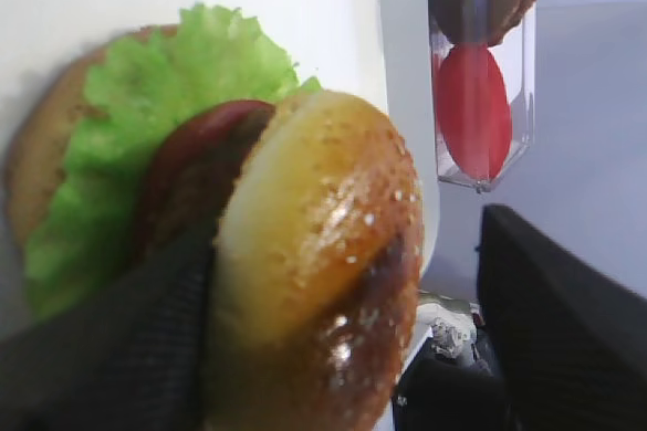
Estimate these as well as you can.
Find a bun. Give the pixel, then the depth in inches. Answer absent if you can't see it.
(321,254), 3.8 in

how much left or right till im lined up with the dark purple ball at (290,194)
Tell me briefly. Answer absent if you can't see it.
absent

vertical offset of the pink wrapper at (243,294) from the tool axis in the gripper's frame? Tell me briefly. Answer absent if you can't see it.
absent

